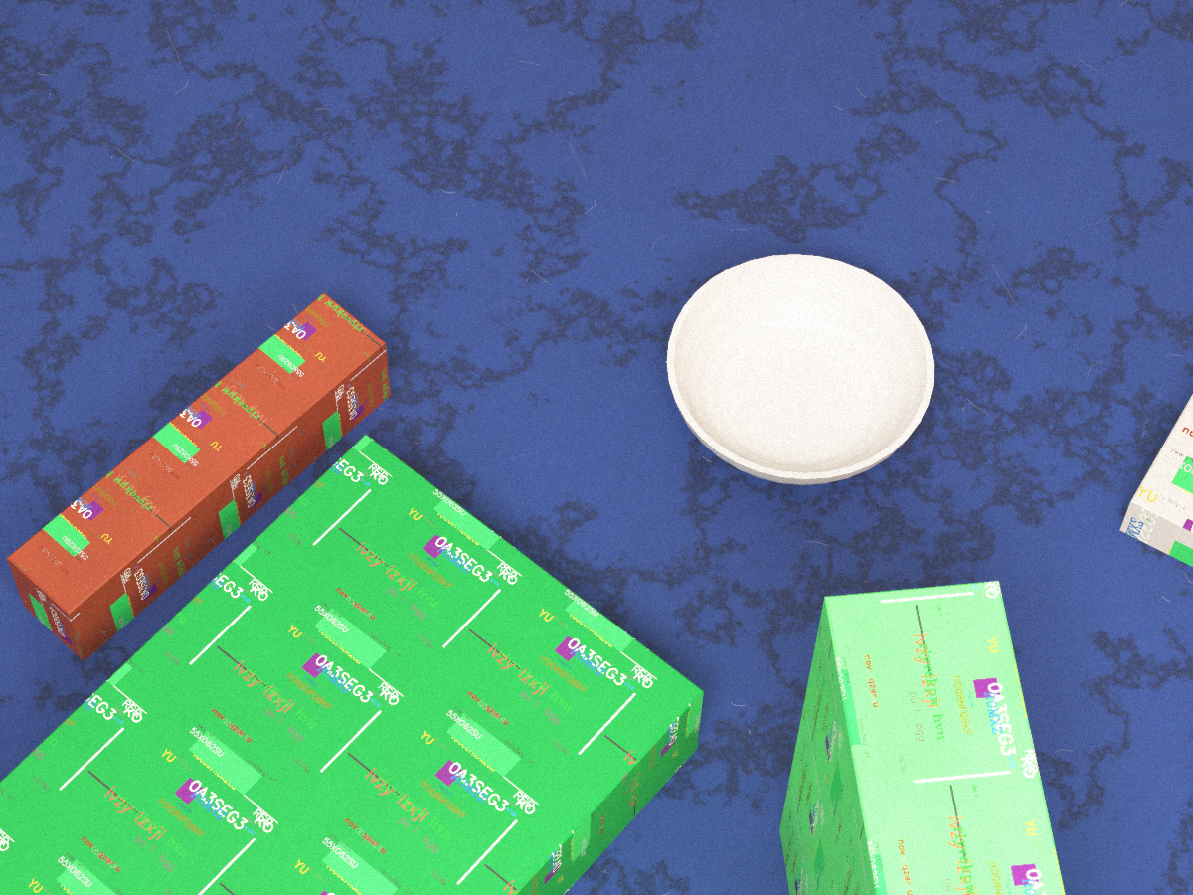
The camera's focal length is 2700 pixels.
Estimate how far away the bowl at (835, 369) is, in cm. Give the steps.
Physical span ≈ 11.6 cm
Endpoints: (668, 369), (933, 369)
Span in the image = 933 - 668 = 265 px
Depth = focal length × physical span / span in the image = 2700 × 11.6 / 265 = 118.2 cm
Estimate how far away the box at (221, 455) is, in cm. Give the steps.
Physical span ≈ 18.7 cm
Endpoints: (36, 617), (368, 329)
Span in the image = √((368 - 36)² + (617 - 329)²) = 440 px
Depth = focal length × physical span / span in the image = 2700 × 18.7 / 440 = 114.8 cm
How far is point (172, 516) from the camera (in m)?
1.124
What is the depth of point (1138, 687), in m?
1.141
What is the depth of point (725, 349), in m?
1.215
